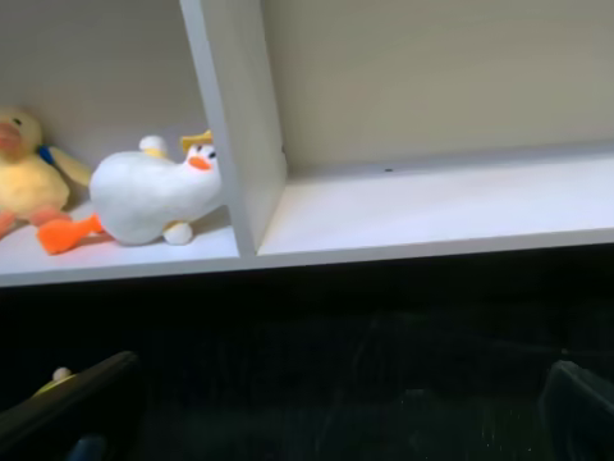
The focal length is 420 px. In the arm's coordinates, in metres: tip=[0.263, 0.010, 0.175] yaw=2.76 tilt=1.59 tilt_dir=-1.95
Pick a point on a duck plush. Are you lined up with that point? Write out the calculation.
Duck plush: at (8, 159)
Going straight down, the gripper lands: below the image
Error right in the image ≈ -0.330 m
Error up in the image ≈ 0.305 m
Image right, in the arm's axes = (cos(yaw), sin(yaw)) = (cos(2.76), sin(2.76)) = (-0.928, 0.372)
Image up, in the arm's axes = (-sin(yaw), cos(yaw)) = (-0.372, -0.928)
Move = error right × image right + error up × image up = -0.330 × (-0.928, 0.372) + 0.305 × (-0.372, -0.928) = (0.193, -0.406) m
New position = tip + move = (0.263, 0.010) + (0.193, -0.406) = (0.456, -0.396) m
Distance to move = √(0.193² + (-0.406)²) = 0.450 m
Lined up (within 0.02 m)? 0.450 ≥ 0.02, so no
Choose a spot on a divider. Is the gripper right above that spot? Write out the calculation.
Divider: at (238, 122)
Going straight down, the gripper lands: below the image
Error right in the image ≈ -0.081 m
Error up in the image ≈ 0.235 m
Image right, in the arm's axes = (cos(yaw), sin(yaw)) = (cos(2.76), sin(2.76)) = (-0.928, 0.372)
Image up, in the arm's axes = (-sin(yaw), cos(yaw)) = (-0.372, -0.928)
Move = error right × image right + error up × image up = -0.081 × (-0.928, 0.372) + 0.235 × (-0.372, -0.928) = (-0.012, -0.248) m
New position = tip + move = (0.263, 0.010) + (-0.012, -0.248) = (0.251, -0.238) m
Distance to move = √((-0.012)² + (-0.248)²) = 0.248 m
Lined up (within 0.02 m)? 0.248 ≥ 0.02, so no
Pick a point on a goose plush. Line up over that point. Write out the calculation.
Goose plush: at (149, 196)
Going straight down, the gripper lands: below the image
Error right in the image ≈ -0.163 m
Error up in the image ≈ 0.229 m
Image right, in the arm's axes = (cos(yaw), sin(yaw)) = (cos(2.76), sin(2.76)) = (-0.928, 0.372)
Image up, in the arm's axes = (-sin(yaw), cos(yaw)) = (-0.372, -0.928)
Move = error right × image right + error up × image up = -0.163 × (-0.928, 0.372) + 0.229 × (-0.372, -0.928) = (0.066, -0.273) m
New position = tip + move = (0.263, 0.010) + (0.066, -0.273) = (0.329, -0.263) m
Distance to move = √(0.066² + (-0.273)²) = 0.281 m
Lined up already (within 0.02 m)? 0.281 ≥ 0.02, so no
